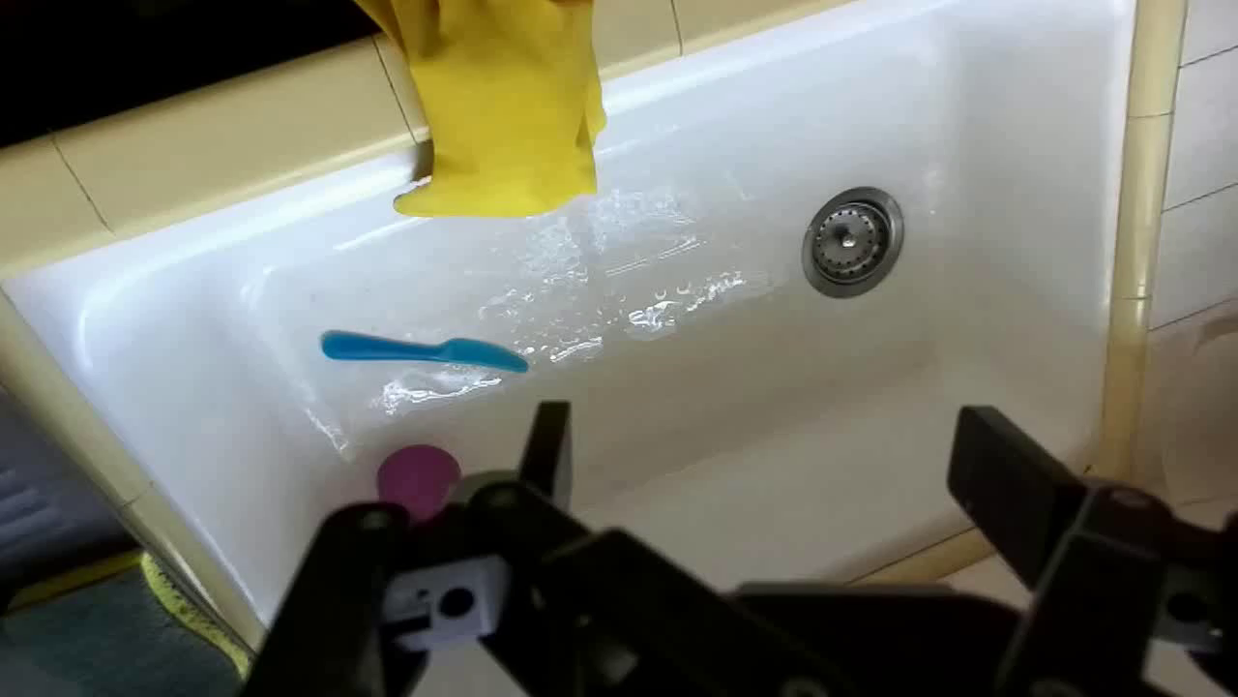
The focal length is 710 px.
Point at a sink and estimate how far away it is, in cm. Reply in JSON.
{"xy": [735, 436], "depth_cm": 74.8}
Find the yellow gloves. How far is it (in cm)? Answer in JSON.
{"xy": [507, 117], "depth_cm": 36.2}
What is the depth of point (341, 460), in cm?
63.9
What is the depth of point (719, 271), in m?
0.666
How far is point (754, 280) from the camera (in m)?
0.682
